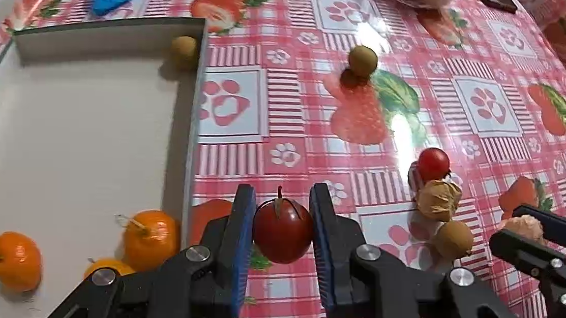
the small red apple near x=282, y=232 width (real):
24 mm
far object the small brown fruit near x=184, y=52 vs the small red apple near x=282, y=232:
The small brown fruit
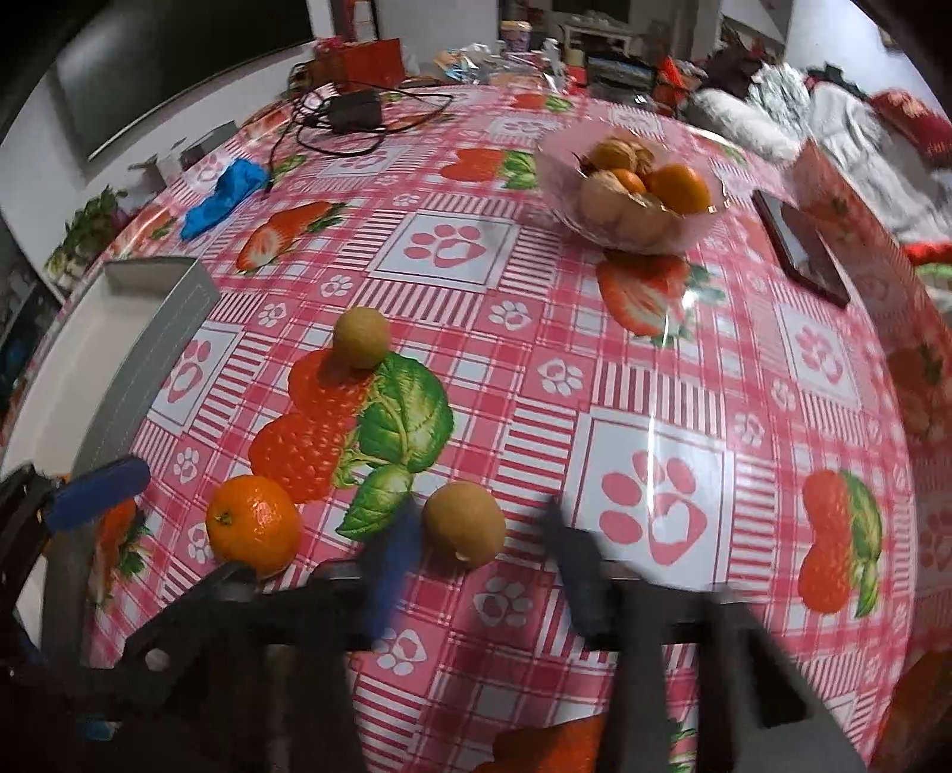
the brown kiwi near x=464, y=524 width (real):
24 mm
